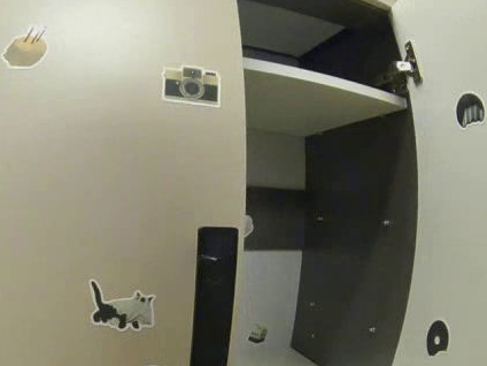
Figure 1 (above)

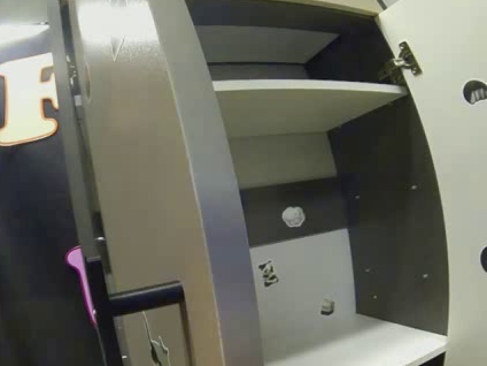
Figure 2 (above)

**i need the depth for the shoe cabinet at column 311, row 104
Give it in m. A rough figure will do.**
0.45m

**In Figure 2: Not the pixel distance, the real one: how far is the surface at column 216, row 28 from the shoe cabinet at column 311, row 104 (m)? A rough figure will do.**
0.15m

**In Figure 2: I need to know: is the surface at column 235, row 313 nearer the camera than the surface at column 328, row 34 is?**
yes

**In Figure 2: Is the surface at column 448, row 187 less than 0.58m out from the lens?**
yes

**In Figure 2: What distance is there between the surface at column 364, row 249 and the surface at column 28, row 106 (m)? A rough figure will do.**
0.68m

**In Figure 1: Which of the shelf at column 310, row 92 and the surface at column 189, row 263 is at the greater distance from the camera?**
the shelf at column 310, row 92

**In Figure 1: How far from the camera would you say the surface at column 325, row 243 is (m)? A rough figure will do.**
0.54m

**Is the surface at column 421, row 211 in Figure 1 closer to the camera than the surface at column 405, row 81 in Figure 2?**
yes

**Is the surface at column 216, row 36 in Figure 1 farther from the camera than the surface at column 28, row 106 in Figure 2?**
no

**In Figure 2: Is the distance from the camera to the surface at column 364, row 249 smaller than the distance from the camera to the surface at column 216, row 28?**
no

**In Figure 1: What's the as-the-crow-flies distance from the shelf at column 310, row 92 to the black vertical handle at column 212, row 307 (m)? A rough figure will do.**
0.29m

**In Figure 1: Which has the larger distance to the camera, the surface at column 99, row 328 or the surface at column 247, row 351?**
the surface at column 247, row 351

